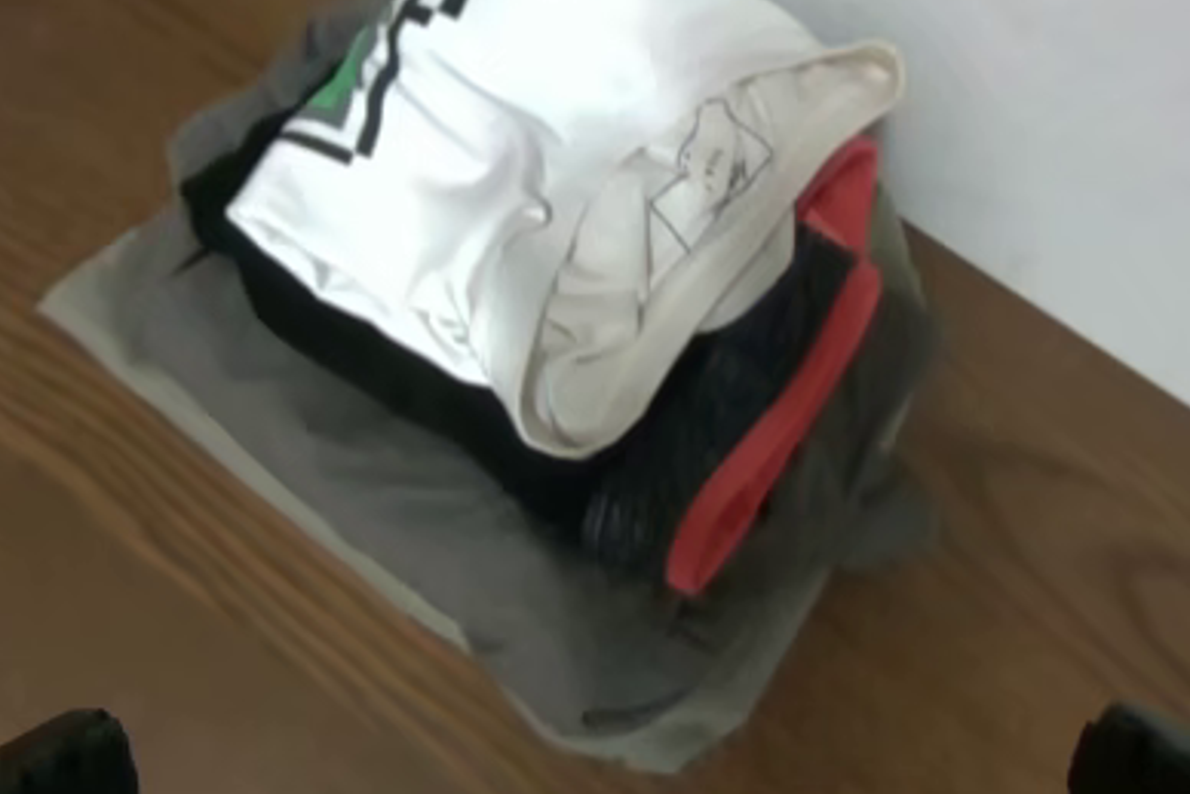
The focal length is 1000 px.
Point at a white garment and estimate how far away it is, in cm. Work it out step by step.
Position in the image: (522, 191)
Edges: (388, 18), (769, 287)
Apparent size = √((769 − 388)² + (287 − 18)²) = 466 px
Real size ≈ 17.8 cm
Depth = focal length × real size / apparent size = 1000 × 17.8 / 466 = 38.2 cm
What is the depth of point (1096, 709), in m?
0.437
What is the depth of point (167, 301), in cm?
38.2
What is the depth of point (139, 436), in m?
0.420
